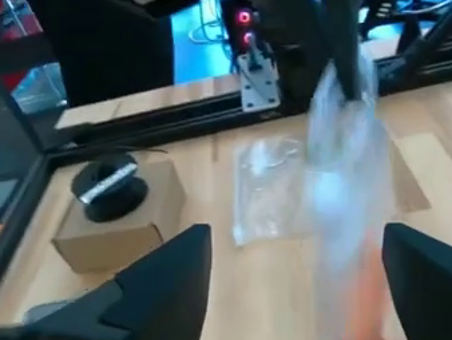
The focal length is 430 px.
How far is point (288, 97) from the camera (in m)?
0.592
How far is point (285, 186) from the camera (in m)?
0.479
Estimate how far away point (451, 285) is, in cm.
7.5
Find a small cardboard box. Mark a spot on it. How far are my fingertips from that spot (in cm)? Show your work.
Where the fingertips would meet: pixel (302, 246), depth: about 11.0 cm
Small cardboard box: pixel (100, 246), depth: about 41.6 cm
Ahead = object depth - fingertip depth = 41.6 - 11.0 = 30.6 cm
Right of the fingertips: about -16.6 cm
Down from the fingertips: about 5.4 cm
Total distance = sqrt(ahead^2 + right^2 + down^2) = sqrt(30.6^2 + (-16.6)^2 + 5.4^2) = 35.2 cm
